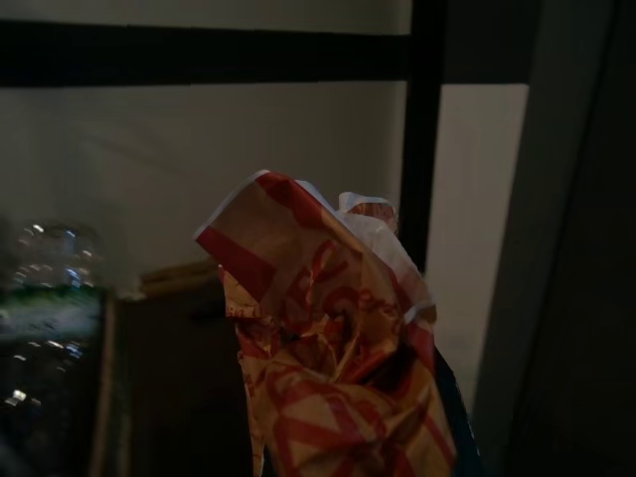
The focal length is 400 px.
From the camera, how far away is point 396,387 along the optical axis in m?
0.066

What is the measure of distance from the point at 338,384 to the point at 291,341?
1.8cm

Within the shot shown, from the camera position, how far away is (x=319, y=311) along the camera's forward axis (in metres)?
0.077

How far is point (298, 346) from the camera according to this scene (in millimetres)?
75

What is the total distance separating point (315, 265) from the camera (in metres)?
0.076

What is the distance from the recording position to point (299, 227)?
7.5 centimetres

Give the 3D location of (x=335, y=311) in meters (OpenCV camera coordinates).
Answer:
(0.004, 0.015, 0.075)

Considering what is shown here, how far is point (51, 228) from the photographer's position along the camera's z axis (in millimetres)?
340

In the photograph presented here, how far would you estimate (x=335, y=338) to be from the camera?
0.074 meters

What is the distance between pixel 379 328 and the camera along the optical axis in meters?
0.069

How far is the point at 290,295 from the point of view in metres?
0.079

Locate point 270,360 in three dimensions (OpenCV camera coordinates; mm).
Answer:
(-8, 23, 74)

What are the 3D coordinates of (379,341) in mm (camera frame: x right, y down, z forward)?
(11, 18, 69)
